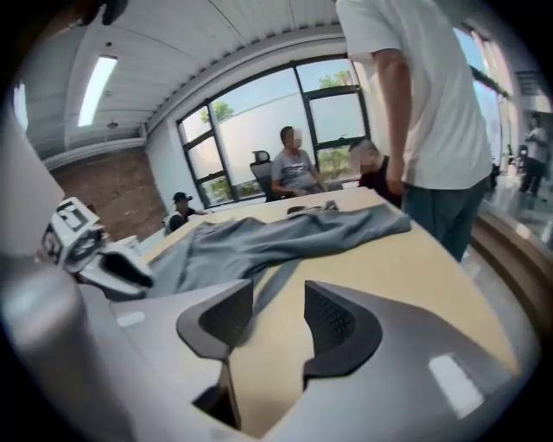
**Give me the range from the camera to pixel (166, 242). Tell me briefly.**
The depth is 0.502 m.

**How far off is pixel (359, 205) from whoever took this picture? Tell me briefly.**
Approximately 0.378 m.

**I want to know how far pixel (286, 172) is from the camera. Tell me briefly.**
Looks like 1.305 m.

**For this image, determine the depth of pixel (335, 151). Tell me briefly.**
It's roughly 1.862 m from the lens.

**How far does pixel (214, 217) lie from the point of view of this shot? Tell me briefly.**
0.646 m.

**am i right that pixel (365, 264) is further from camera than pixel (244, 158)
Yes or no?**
No

